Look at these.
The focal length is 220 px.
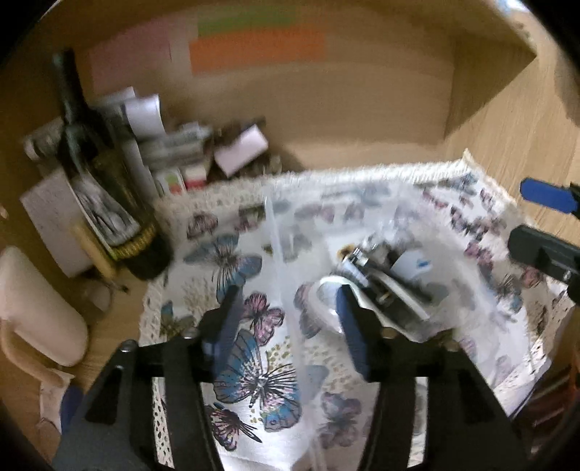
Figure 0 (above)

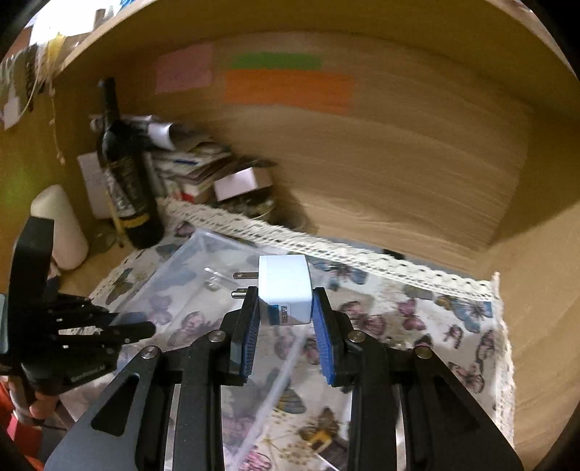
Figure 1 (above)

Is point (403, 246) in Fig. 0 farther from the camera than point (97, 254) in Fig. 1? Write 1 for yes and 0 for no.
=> 0
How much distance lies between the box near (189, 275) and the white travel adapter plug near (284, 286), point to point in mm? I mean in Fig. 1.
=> 222
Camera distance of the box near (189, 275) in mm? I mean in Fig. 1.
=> 292
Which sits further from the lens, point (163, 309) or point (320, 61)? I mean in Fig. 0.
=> point (320, 61)
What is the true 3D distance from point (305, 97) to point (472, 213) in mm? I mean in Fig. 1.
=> 332
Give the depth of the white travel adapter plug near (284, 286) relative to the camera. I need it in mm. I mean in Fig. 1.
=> 116
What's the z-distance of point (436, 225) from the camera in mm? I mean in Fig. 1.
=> 323
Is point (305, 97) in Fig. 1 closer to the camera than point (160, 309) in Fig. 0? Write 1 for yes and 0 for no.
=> 0
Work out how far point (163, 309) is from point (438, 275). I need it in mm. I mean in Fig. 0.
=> 314
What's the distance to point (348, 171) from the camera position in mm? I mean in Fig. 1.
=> 333
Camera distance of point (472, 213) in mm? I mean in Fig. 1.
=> 279
